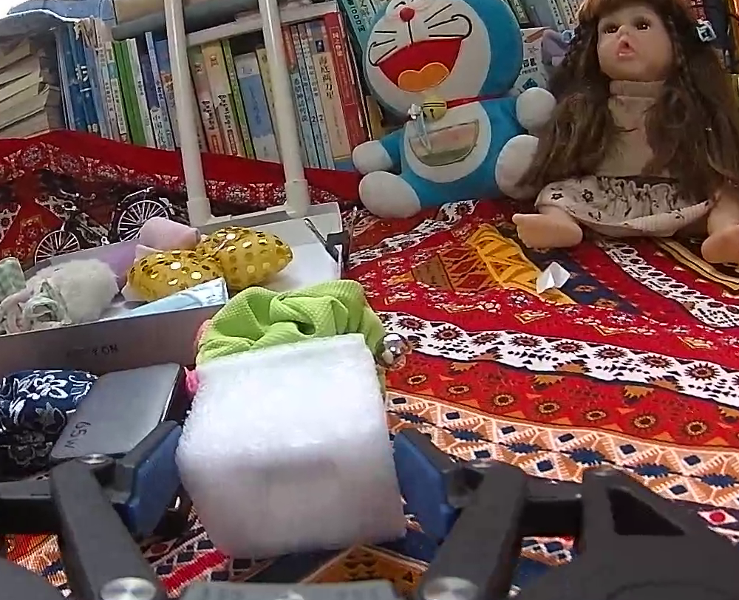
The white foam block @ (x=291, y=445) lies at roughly 12 centimetres from the camera.
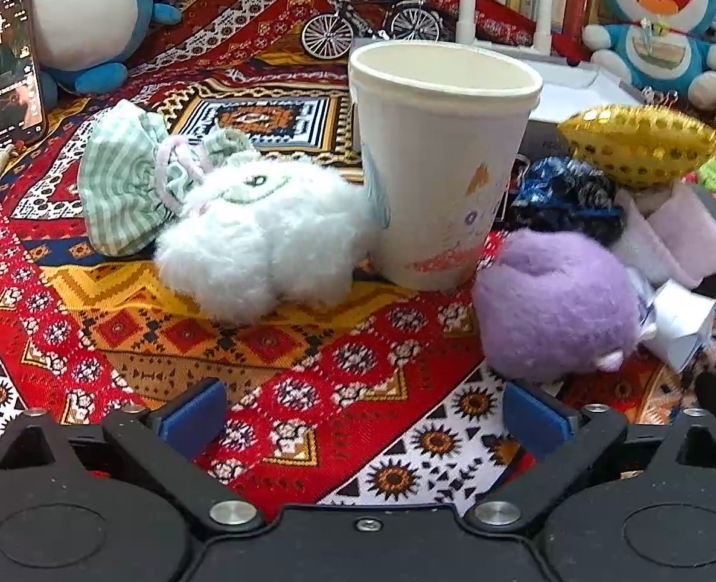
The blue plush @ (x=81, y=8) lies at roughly 33 centimetres from the camera.
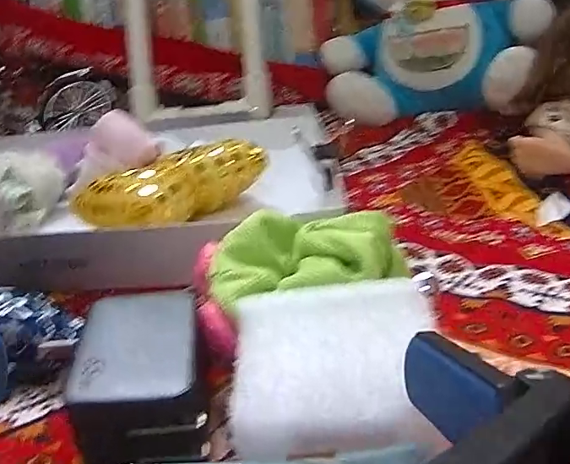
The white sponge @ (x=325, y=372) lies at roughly 17 centimetres from the camera.
